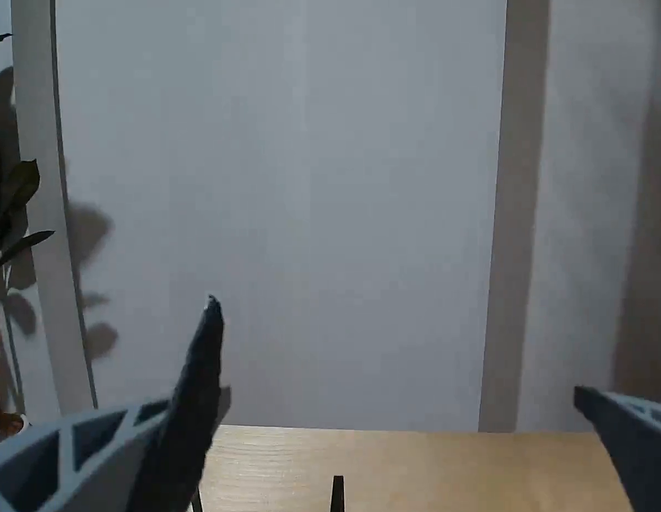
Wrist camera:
From the viewpoint of this photo, the spot at (523, 326) is 5.4 ft away.
Seen from the camera, of the spot at (151, 312) and the spot at (332, 189) the further one is the spot at (151, 312).
Of the spot at (585, 425) and the spot at (358, 156), the one in front from the camera's view is the spot at (358, 156).
Measured from the camera, the spot at (619, 207) is 4.9 ft away.
In camera coordinates, the spot at (488, 246) has a depth of 4.6 ft.
From the spot at (332, 189) to the spot at (523, 326) it is 2.5 ft.
The Euclidean distance from the spot at (488, 246) to the spot at (358, 156) measures 1.4 ft.
